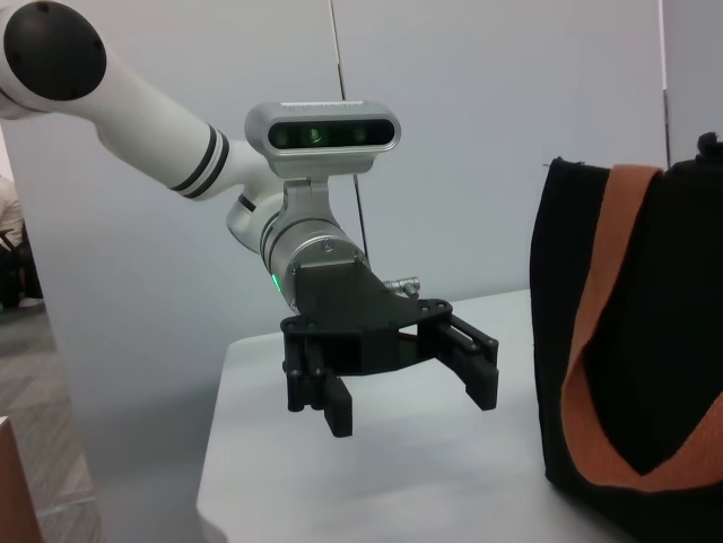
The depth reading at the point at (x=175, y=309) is 34 inches.
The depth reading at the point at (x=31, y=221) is 32 inches.
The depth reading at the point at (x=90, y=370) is 34 inches.
